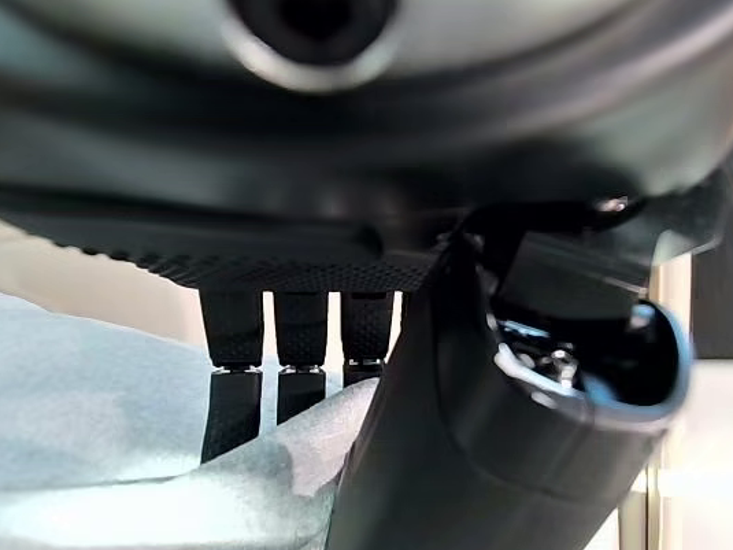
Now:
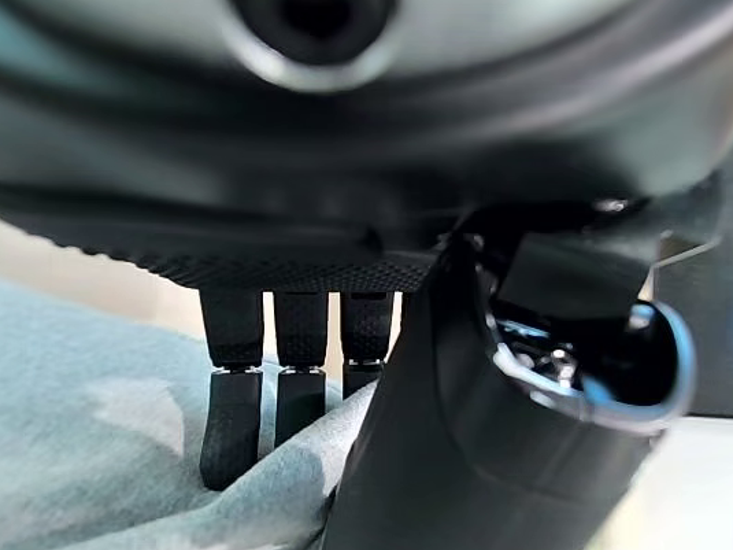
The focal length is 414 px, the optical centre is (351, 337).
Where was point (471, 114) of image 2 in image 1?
on the gripper
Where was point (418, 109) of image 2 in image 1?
on the gripper
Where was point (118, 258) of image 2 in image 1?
on the gripper
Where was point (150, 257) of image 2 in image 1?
on the gripper
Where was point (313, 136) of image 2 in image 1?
on the gripper
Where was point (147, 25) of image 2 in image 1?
on the gripper
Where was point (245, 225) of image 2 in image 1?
on the gripper
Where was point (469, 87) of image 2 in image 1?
on the gripper
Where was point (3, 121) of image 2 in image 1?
on the gripper
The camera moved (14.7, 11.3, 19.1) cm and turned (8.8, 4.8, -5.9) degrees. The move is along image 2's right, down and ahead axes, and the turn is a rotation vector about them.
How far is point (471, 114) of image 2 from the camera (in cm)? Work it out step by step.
In image 1: it moves with the camera, so can't triangulate
Depth by eye ~ 5.3 cm
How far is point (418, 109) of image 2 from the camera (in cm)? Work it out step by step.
In image 1: it moves with the camera, so can't triangulate
Depth by eye ~ 5.3 cm
